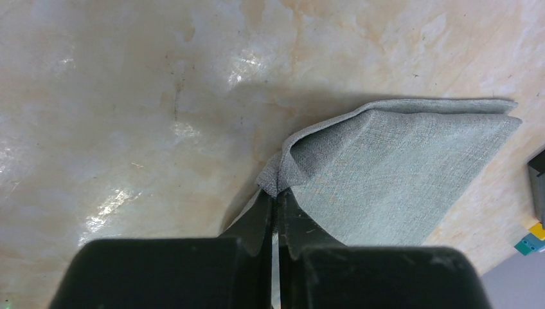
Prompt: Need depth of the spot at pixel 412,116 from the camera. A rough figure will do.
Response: approx. 192 millimeters

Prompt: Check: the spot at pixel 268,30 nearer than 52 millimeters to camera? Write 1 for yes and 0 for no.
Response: 0

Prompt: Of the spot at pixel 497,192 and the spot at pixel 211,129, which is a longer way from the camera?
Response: the spot at pixel 497,192

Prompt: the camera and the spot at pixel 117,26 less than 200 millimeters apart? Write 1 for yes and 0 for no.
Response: 1

